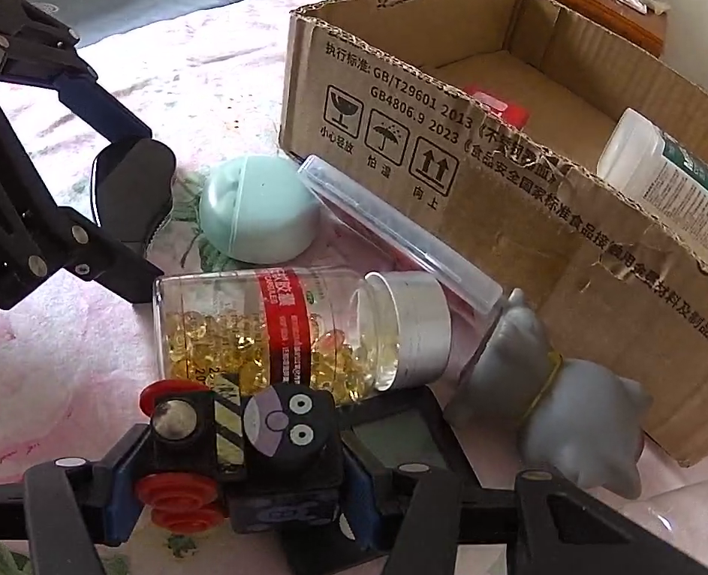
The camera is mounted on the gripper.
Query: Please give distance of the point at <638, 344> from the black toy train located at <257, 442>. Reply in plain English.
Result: They're about 15.3 cm apart.
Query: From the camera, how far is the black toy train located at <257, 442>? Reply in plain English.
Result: I'd say 11.3 cm.
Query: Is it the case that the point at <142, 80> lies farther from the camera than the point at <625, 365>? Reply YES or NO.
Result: YES.
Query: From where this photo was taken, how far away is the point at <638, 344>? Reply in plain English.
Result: Depth: 19.4 cm.
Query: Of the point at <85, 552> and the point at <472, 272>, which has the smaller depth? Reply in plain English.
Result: The point at <85, 552> is in front.
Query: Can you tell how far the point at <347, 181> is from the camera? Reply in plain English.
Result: It's 20.3 cm away.
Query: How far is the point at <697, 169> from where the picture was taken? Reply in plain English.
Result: Maybe 24.8 cm.
